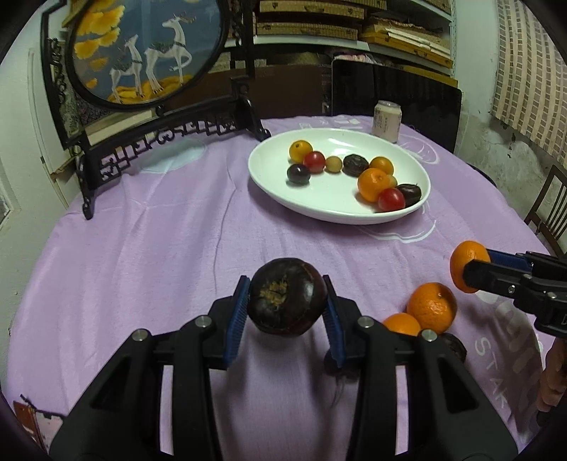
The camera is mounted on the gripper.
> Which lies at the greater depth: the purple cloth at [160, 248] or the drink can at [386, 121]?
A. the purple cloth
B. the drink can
B
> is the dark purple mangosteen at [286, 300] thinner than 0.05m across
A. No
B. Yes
B
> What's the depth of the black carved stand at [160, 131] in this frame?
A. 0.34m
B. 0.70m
A
